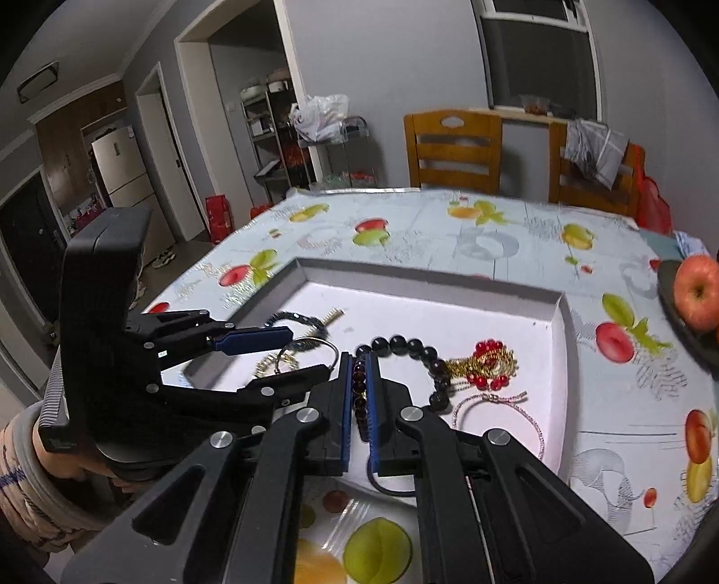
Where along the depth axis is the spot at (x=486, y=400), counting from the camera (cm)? Around 17.8 cm.
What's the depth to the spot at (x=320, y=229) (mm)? Its depth is about 463 mm.
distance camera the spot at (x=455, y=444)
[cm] Its depth is about 6.6 cm.
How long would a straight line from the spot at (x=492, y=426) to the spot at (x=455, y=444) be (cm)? Looks like 12.7 cm.
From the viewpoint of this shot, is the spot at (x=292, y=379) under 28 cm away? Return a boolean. true
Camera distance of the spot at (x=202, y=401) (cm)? That's 11.0 cm.
